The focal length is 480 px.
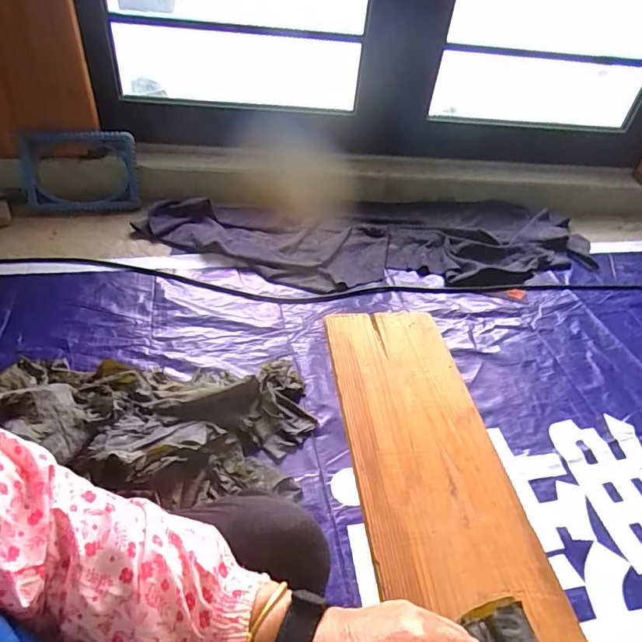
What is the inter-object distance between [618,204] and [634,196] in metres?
0.086

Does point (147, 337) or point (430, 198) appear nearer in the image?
point (147, 337)

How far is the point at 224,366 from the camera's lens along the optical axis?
1120mm

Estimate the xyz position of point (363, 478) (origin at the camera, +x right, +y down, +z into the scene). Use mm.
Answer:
(42, 155, 474)

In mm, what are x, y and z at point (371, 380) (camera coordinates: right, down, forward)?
(59, 70, 567)

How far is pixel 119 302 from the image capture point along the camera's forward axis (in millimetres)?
1240

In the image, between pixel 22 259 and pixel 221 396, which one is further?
pixel 22 259

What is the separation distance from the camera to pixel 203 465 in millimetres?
888

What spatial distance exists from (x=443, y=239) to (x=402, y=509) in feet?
4.210

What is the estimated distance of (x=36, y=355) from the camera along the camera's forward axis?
1.095 m

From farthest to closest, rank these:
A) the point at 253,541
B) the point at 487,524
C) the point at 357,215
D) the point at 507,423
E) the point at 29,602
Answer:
1. the point at 357,215
2. the point at 507,423
3. the point at 487,524
4. the point at 253,541
5. the point at 29,602

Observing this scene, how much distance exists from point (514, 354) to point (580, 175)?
0.942 m

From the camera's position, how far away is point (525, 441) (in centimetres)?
106.0

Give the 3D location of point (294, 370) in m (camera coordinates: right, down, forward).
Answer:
(-0.063, 0.115, 1.123)

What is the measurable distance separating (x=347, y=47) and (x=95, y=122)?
81.2cm

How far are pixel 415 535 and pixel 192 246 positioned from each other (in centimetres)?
116.3

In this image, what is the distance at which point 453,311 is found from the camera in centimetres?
136.1

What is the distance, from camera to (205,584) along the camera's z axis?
29.3 cm

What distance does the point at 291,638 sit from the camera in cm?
28.6

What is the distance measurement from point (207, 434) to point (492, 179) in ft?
4.482

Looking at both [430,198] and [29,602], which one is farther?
[430,198]

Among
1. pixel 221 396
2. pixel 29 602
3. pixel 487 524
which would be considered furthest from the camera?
pixel 221 396

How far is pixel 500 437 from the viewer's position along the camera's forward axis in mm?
1059
